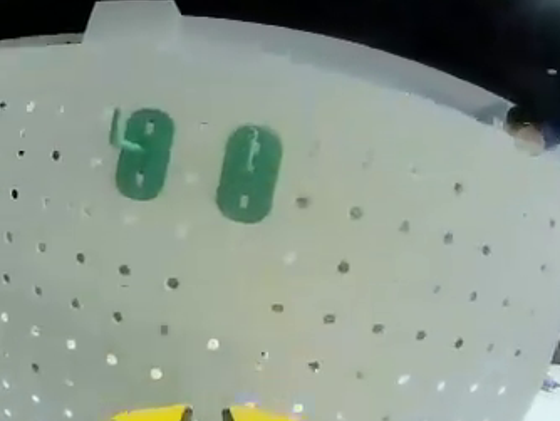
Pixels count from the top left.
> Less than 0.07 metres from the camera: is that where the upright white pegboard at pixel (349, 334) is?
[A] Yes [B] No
[B]
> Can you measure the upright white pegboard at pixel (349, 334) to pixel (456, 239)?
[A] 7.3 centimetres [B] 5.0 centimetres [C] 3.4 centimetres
[A]
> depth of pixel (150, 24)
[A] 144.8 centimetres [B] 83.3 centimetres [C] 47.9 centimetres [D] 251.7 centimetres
[D]
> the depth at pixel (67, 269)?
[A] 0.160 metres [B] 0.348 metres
[A]
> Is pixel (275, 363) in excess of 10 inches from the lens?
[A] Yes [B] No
[B]
